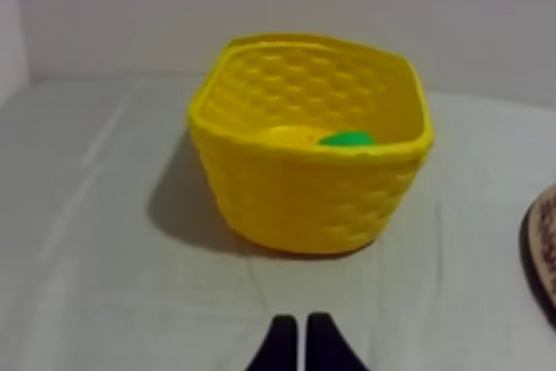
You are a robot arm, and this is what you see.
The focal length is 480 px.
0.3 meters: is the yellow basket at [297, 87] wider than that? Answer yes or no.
No

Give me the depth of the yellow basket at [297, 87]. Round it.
Roughly 54 centimeters

